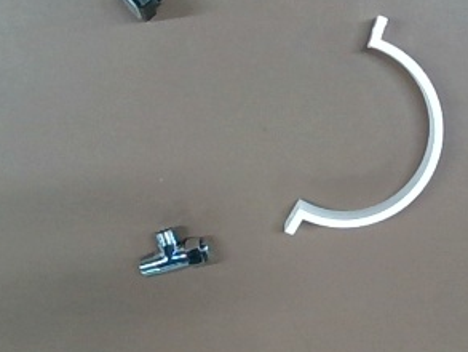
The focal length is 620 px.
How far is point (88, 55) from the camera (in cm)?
52.7
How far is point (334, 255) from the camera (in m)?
0.541
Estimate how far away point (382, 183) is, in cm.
53.0
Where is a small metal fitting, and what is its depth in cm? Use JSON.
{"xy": [190, 252], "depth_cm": 53.3}
